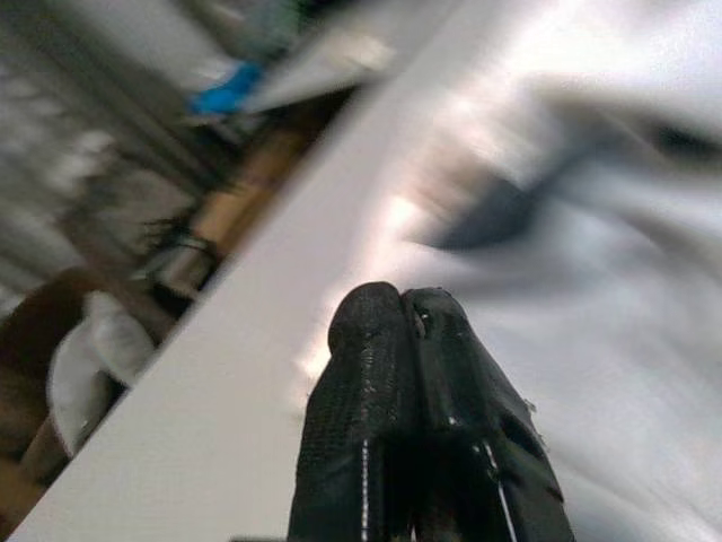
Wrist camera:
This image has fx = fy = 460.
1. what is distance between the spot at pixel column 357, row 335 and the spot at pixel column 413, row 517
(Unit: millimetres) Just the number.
28
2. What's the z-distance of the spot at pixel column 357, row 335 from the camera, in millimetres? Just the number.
76
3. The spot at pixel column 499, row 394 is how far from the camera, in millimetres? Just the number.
65
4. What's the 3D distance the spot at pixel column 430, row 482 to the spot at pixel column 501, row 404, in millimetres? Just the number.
15
